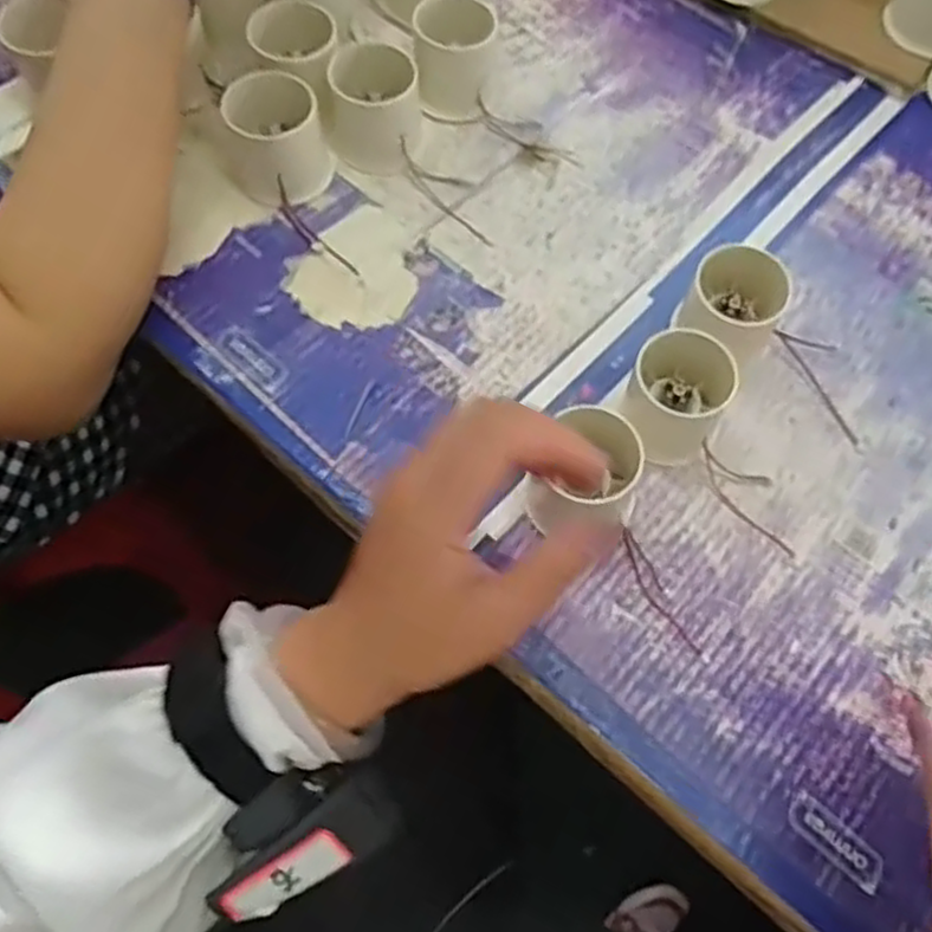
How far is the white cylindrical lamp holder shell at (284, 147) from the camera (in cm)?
47.8
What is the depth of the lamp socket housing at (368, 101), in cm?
49.9
